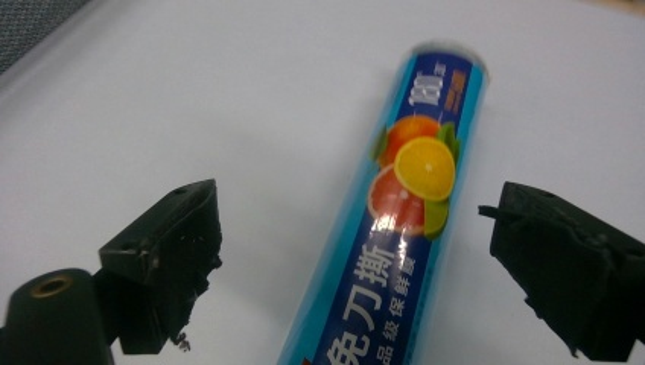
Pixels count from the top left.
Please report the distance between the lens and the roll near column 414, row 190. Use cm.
~15.1 centimetres
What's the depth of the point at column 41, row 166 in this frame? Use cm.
~22.0 centimetres
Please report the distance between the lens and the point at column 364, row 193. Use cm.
~15.6 centimetres
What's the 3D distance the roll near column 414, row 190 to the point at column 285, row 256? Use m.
~0.087 metres
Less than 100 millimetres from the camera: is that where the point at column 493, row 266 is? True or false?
false
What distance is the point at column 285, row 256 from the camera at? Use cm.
~19.5 centimetres
